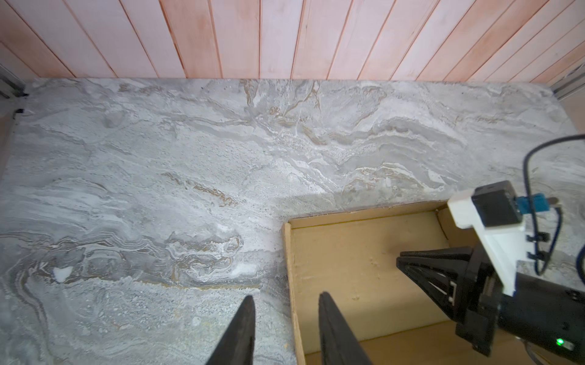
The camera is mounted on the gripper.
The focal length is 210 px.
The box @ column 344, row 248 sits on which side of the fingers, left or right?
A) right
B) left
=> A
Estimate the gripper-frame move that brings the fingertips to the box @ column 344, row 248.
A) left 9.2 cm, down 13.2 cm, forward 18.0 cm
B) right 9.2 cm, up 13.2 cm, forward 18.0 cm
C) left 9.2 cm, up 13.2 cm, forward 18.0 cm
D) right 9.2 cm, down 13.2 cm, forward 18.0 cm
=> D
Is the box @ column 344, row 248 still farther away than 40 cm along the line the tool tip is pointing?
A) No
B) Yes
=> A
